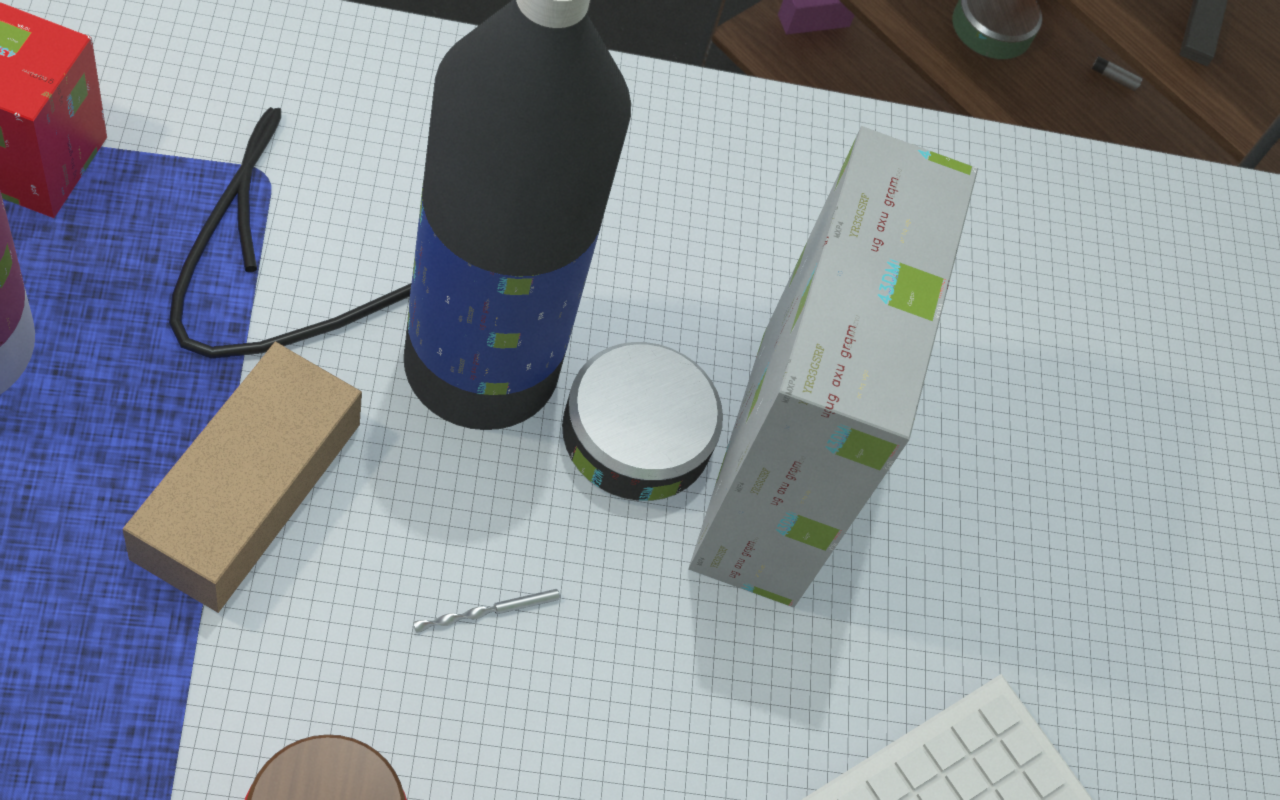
**How far back from the lens is the spot at (262, 456)? No need to be exact.**
That's 33 in.

**Can you measure the box at (243, 477) to the can at (641, 421)? No need to be exact.**
Looks like 8 in.

**Distance from camera to the box at (243, 477): does it exceed 70 in? Reply YES or NO.**
NO

**Estimate the camera's range to the can at (641, 421). No need to be exact.**
I'd estimate 35 in.

**From the camera's viewpoint, is the spot at (659, 480) closer in than the spot at (1032, 257)? Reply YES or NO.**
YES

**What's the as-the-crow-flies distance from the spot at (262, 456) to the spot at (970, 235)? No need to be exact.**
Straight line: 18 in.

